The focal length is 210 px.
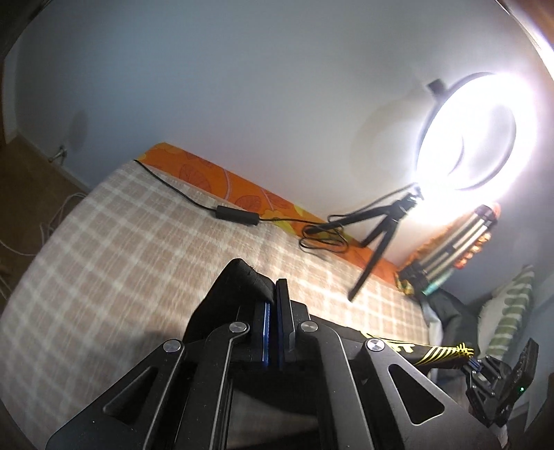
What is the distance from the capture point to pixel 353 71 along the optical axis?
9.02 inches

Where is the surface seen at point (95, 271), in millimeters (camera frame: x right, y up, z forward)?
(-202, -43, 177)

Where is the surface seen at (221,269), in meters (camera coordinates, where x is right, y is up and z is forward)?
(-0.067, -0.045, 0.264)

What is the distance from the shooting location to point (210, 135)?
341mm

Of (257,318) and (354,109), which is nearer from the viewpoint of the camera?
(257,318)

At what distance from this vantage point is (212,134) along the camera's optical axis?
0.34m

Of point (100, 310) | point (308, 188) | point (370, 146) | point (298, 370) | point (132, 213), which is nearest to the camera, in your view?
point (298, 370)

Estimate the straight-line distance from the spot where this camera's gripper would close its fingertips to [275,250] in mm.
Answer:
195

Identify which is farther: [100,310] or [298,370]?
[100,310]

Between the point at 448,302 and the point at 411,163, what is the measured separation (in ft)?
1.17

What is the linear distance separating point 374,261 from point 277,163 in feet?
0.77

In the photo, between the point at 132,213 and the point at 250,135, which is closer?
the point at 132,213

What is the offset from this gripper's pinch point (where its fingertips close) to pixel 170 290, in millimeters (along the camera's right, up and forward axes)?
(-117, -29, 85)

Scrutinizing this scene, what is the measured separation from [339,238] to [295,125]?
0.23m

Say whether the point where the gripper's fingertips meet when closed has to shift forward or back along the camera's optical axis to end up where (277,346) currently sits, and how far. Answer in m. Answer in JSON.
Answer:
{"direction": "back", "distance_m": 0.053}

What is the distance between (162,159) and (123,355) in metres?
0.31

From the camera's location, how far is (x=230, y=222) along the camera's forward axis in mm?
316

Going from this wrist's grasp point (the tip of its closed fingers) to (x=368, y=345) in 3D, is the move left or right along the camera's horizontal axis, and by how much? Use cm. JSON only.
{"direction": "right", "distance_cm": 3.5}

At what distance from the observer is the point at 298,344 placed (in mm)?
76

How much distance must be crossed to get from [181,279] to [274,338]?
0.599ft

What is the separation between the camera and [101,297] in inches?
6.60

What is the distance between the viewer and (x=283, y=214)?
38.1 cm

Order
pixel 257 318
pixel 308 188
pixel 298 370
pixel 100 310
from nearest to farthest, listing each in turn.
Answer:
pixel 298 370
pixel 257 318
pixel 100 310
pixel 308 188

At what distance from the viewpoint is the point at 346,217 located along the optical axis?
35.2 cm

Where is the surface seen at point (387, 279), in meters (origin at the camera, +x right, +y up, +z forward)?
(0.254, -0.105, 0.430)

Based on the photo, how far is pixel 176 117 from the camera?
319mm

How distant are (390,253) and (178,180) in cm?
48.4
